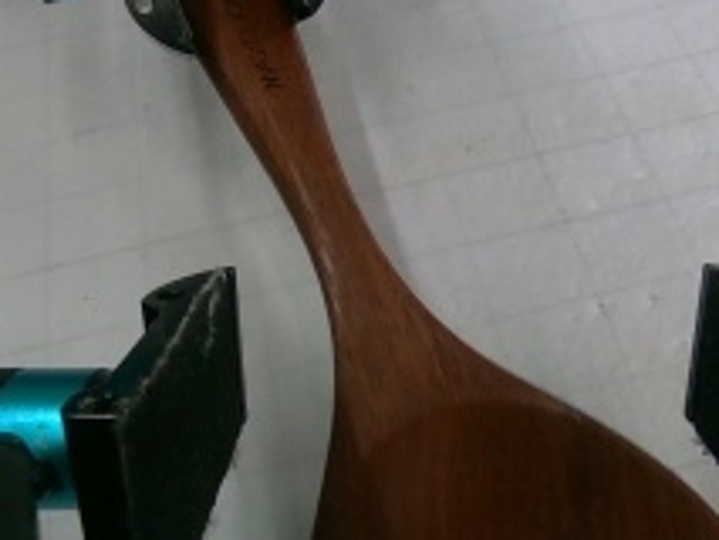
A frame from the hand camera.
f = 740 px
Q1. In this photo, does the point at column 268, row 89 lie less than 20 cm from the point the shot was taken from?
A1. yes

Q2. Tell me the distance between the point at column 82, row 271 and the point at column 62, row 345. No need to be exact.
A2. 2 cm

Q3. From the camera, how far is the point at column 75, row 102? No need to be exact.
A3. 20 cm

